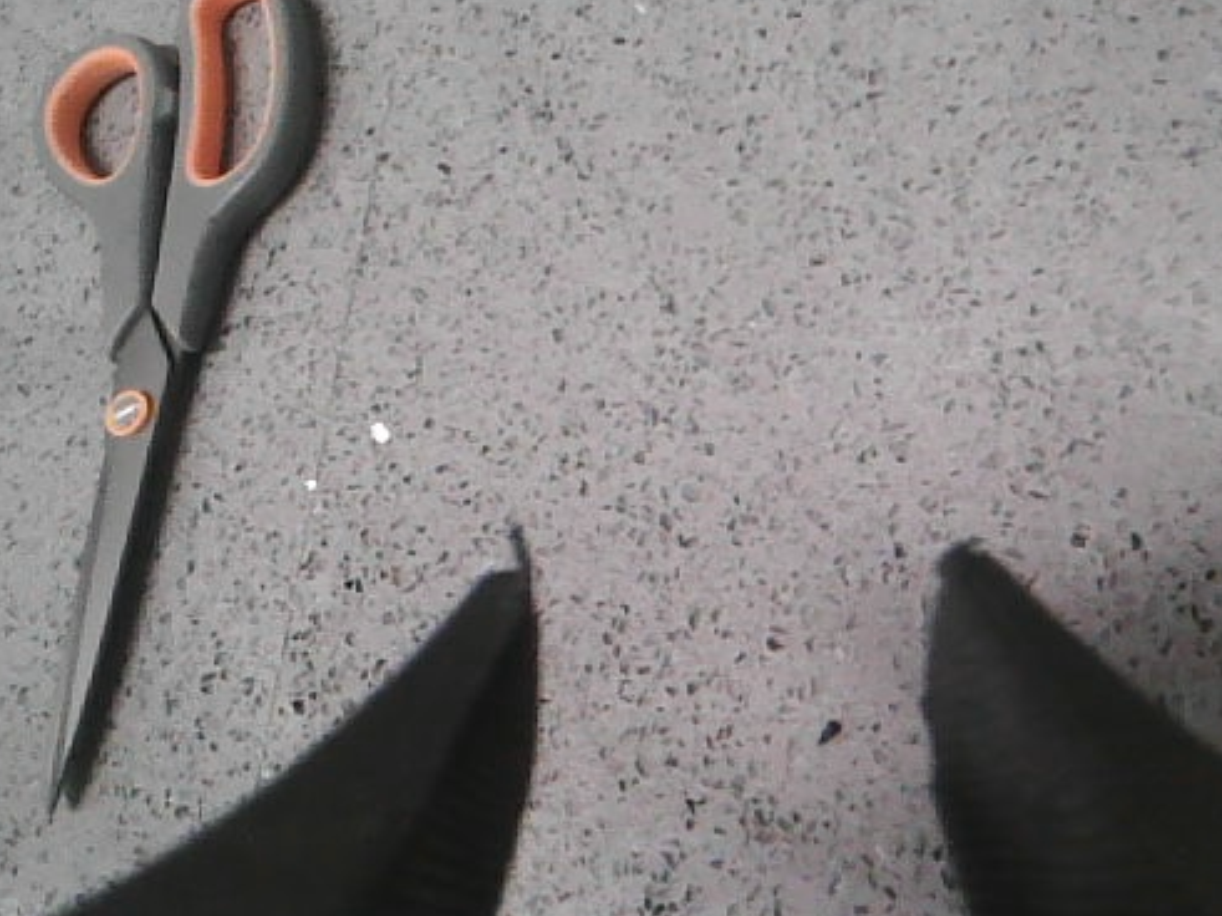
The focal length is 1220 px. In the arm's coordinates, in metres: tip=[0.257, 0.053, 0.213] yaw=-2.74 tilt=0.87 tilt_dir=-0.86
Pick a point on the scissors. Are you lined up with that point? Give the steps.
Scissors: pixel (177, 207)
Going straight down, the gripper lands at: (962, 755)
Offset right in the image ≈ -0.166 m
Offset up in the image ≈ 0.133 m
Image right, in the arm's axes = (cos(yaw), sin(yaw)) = (cos(-2.74), sin(-2.74)) = (-0.920, -0.391)
Image up, in the arm's axes = (-sin(yaw), cos(yaw)) = (0.391, -0.920)
Move = offset right · image right + offset up · image up = -0.166 · (-0.920, -0.391) + 0.133 · (0.391, -0.920) = (0.205, -0.057) m
Goal = tip + move = (0.257, 0.053) + (0.205, -0.057) = (0.462, -0.004) m
Distance to move = √(0.205² + (-0.057)²) = 0.213 m
Lined up (within 0.02 m)? 0.213 ≥ 0.02, so no
